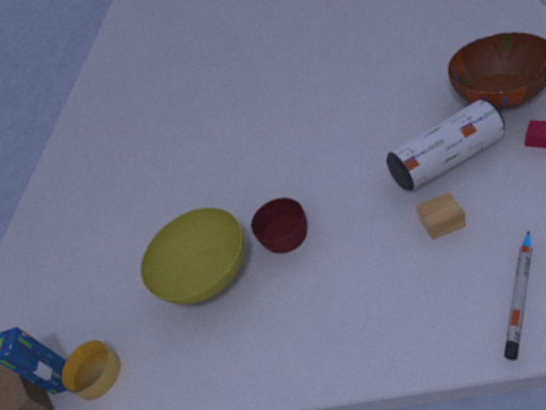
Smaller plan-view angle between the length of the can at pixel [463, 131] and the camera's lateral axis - 24 degrees
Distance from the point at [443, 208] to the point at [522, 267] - 98 mm
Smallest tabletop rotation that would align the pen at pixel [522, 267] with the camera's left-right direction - 66 degrees
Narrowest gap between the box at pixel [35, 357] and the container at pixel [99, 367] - 6 mm
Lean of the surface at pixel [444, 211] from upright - 90 degrees
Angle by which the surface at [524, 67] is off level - 45 degrees
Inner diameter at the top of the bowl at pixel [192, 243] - 129 mm
